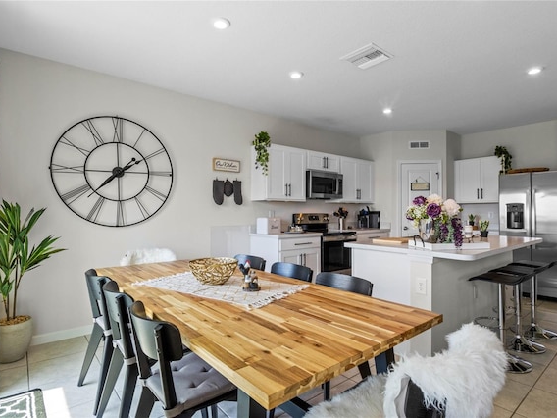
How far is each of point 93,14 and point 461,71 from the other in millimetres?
3292

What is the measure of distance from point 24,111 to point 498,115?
5799 millimetres

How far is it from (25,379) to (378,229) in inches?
192

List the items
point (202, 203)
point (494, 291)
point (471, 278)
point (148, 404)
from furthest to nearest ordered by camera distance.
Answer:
1. point (202, 203)
2. point (494, 291)
3. point (471, 278)
4. point (148, 404)

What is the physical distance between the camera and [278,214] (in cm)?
496

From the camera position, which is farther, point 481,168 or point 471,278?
point 481,168

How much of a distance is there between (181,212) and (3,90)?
76.6 inches

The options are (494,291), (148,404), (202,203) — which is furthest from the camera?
(202,203)

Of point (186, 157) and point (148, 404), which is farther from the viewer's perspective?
point (186, 157)

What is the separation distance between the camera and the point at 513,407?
207 cm

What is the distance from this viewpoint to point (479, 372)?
83 cm

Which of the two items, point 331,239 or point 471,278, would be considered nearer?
point 471,278

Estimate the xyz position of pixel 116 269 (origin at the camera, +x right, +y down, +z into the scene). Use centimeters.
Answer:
(-128, 47, 263)

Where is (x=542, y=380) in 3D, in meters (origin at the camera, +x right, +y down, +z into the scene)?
(1.94, 1.26, 2.39)

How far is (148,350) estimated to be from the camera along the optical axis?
125 cm

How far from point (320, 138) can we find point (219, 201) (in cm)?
231

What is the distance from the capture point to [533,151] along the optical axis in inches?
205

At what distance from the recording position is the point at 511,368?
2.54m

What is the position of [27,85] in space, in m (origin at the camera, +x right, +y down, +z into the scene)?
(-2.28, -1.12, 3.05)

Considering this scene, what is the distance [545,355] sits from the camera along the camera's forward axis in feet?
9.13

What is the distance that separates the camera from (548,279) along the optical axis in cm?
447

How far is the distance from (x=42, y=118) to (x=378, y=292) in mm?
3478

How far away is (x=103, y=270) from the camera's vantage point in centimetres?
260
